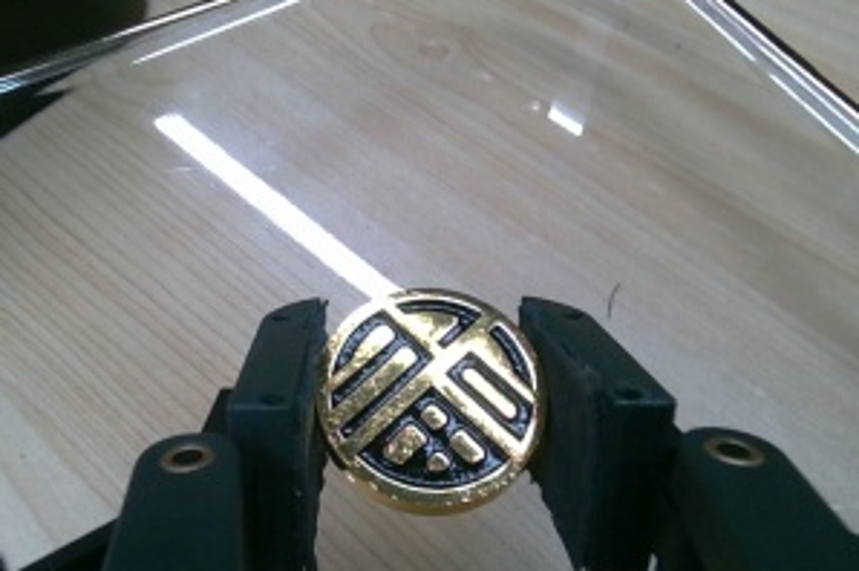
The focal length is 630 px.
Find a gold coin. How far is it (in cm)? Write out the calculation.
Position in the image: (430, 396)
Edge pixels: (430, 289), (430, 511)
Size in pixels = 511 - 289 = 222 px
Real size ~ 3.2 cm
Depth = focal length * real size / size in pixels = 630 * 3.2 / 222 = 9.1 cm
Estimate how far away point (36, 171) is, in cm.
18.5
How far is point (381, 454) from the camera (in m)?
0.08
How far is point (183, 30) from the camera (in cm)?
21.2
